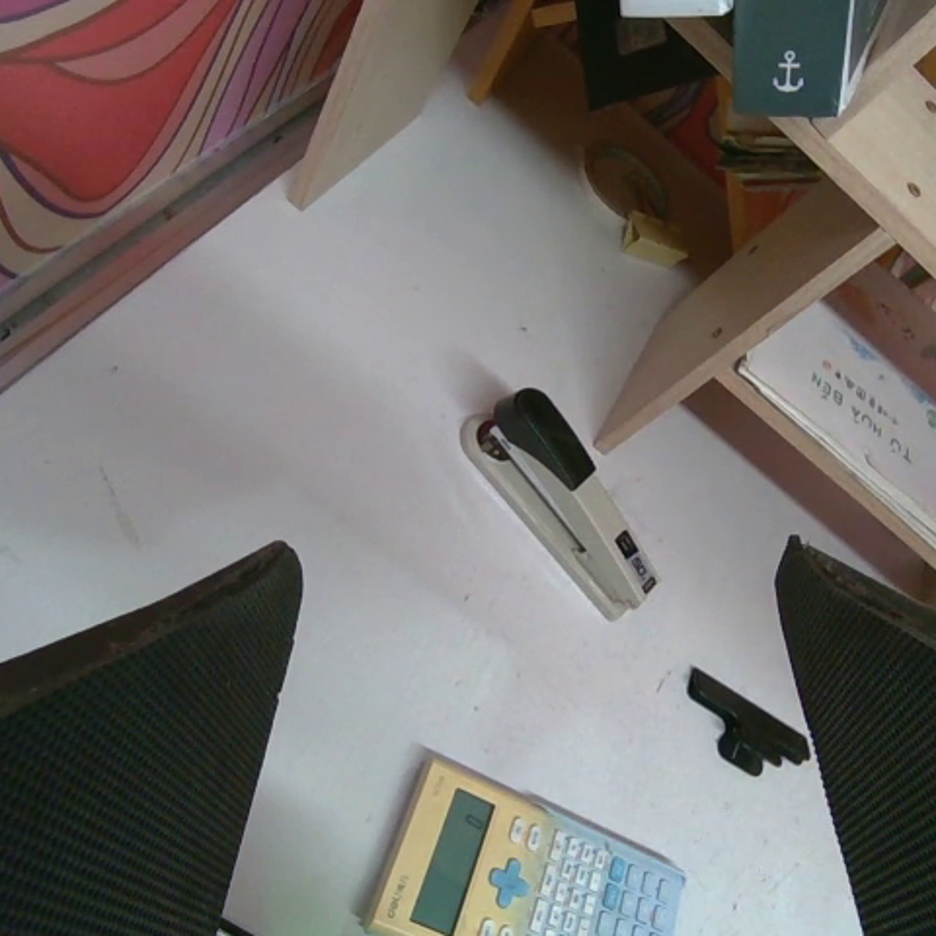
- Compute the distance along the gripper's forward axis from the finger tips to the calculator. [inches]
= 0.2
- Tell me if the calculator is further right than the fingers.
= no
